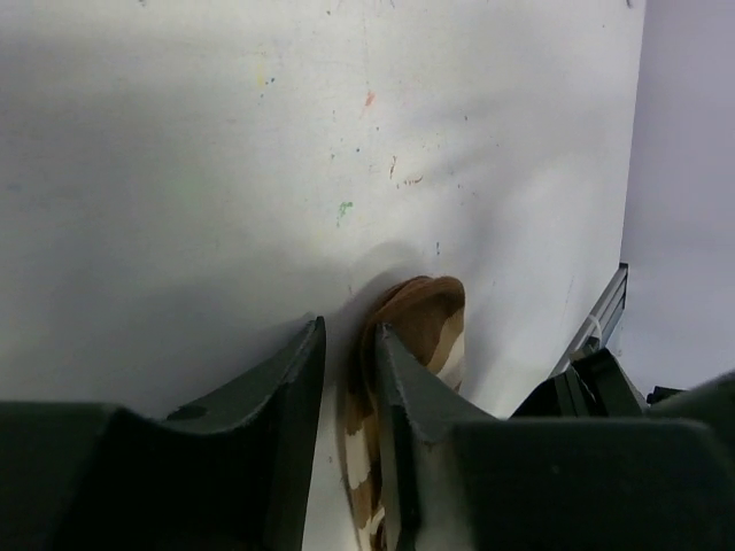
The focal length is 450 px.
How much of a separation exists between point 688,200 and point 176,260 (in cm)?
64.0

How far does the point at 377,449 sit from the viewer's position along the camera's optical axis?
0.18 m

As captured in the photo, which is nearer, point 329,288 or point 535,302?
point 329,288

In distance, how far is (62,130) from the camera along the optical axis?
87 millimetres

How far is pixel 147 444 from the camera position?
0.04 meters

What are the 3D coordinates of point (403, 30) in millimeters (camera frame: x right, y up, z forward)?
(14, 92, 165)

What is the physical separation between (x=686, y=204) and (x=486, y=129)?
18.68 inches

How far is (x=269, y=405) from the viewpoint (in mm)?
93

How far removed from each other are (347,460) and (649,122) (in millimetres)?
578

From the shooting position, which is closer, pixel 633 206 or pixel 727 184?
pixel 727 184

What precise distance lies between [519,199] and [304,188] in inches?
7.23

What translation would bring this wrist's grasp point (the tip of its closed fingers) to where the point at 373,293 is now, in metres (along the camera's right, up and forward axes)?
(0.009, 0.012, 0.027)

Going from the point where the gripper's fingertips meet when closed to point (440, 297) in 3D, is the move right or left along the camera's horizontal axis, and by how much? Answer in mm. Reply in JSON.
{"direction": "right", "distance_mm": 38}

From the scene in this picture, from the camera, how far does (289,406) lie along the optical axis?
109 mm

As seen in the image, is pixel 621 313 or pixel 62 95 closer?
pixel 62 95

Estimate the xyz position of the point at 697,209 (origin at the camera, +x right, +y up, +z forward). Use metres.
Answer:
(0.413, 0.086, 0.553)

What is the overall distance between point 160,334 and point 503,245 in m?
0.21

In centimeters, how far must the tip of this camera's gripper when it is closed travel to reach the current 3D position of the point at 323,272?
2.2

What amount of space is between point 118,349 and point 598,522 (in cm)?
10.3

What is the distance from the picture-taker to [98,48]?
0.09 meters

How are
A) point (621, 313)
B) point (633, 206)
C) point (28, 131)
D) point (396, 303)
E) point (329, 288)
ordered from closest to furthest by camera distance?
point (28, 131) < point (329, 288) < point (396, 303) < point (633, 206) < point (621, 313)

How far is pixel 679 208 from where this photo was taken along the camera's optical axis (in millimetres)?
566

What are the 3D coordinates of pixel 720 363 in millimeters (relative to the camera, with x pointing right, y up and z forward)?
(486, -116, 609)

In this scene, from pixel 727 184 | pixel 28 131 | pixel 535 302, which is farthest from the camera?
pixel 727 184

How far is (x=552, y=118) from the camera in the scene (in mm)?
307

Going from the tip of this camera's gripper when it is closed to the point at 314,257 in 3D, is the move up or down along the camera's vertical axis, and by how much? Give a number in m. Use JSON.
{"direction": "up", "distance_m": 0.024}

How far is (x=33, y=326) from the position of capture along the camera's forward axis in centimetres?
8.9
